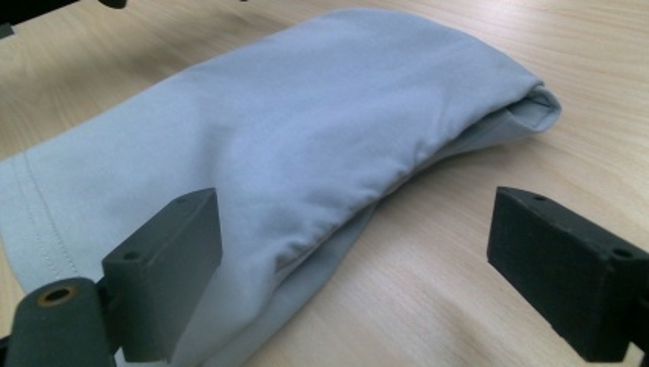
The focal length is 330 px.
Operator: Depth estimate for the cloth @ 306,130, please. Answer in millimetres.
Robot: 163 millimetres.
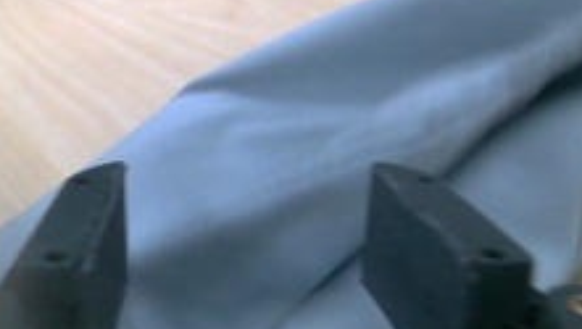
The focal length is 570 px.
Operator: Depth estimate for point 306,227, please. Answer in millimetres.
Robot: 197 millimetres.
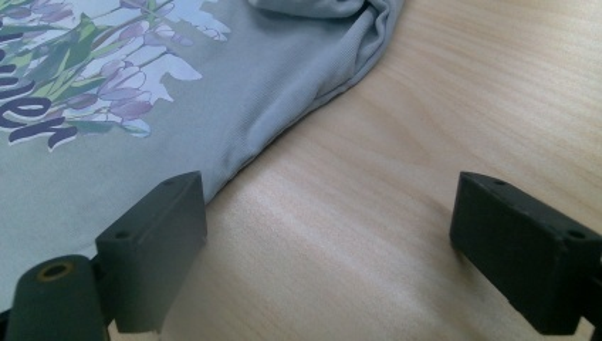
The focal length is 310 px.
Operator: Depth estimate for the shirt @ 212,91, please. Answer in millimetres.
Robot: 128 millimetres.
